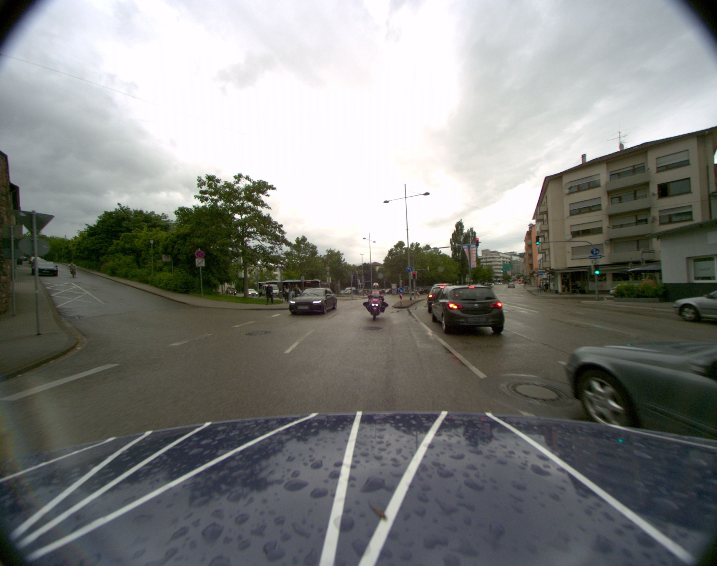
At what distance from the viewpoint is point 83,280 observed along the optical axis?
89.4 ft

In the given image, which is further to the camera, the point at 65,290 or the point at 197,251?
the point at 65,290

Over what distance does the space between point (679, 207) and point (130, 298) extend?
5130cm

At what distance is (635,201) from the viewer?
2827cm

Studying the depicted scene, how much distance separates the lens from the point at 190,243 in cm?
2139

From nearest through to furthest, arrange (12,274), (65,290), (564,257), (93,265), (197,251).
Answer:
(12,274)
(197,251)
(65,290)
(564,257)
(93,265)

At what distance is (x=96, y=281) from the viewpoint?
26.9 metres

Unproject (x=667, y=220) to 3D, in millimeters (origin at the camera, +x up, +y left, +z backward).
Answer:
(6996, -33043, -27006)

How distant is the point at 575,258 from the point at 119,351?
43430mm

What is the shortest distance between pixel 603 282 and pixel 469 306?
3607 centimetres

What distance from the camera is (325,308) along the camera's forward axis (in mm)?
14317

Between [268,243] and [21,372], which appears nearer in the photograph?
[21,372]

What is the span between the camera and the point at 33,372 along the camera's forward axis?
4.77 metres

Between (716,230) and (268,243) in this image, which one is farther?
(268,243)

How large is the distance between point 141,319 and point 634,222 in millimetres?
46327

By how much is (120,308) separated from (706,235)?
3139 cm

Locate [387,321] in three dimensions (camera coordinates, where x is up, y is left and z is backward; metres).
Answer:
(-1.63, -1.28, -11.52)

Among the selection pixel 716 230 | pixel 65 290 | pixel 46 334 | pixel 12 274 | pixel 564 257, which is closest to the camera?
pixel 46 334

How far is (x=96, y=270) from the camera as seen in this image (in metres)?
41.9

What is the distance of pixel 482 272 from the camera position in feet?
228

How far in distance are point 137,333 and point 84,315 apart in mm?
6720

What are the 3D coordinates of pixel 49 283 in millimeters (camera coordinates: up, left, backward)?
(215, 28719, -23302)

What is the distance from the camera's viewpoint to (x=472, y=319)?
23.5 feet
